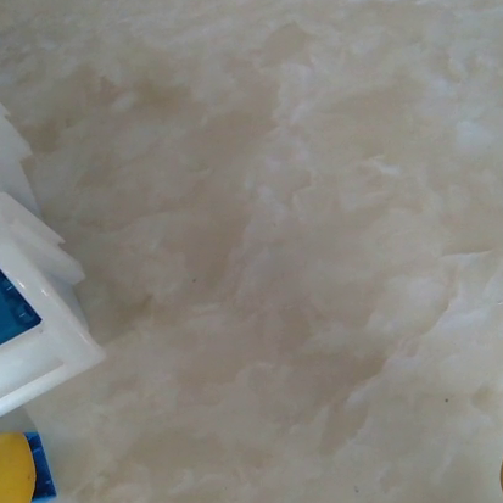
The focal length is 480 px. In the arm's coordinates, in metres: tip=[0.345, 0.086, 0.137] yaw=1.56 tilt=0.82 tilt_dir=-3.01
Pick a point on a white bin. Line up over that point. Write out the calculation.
White bin: pixel (24, 238)
Spot straight below the gripper: (310, 455)
Error right in the picture ≈ -0.107 m
Error up in the picture ≈ 0.082 m
Picture right, in the arm's axes = (cos(yaw), sin(yaw)) = (cos(1.56), sin(1.56)) = (0.011, 1.000)
Picture up, in the arm's axes = (-sin(yaw), cos(yaw)) = (-1.000, 0.011)
Move = error right × picture right + error up × picture up = -0.107 × (0.011, 1.000) + 0.082 × (-1.000, 0.011) = (-0.083, -0.106) m
Goal = tip + move = (0.345, 0.086) + (-0.083, -0.106) = (0.262, -0.020) m
Distance to move = √((-0.083)² + (-0.106)²) = 0.135 m
Lined up before the move (within 0.02 m)? 0.135 ≥ 0.02, so no
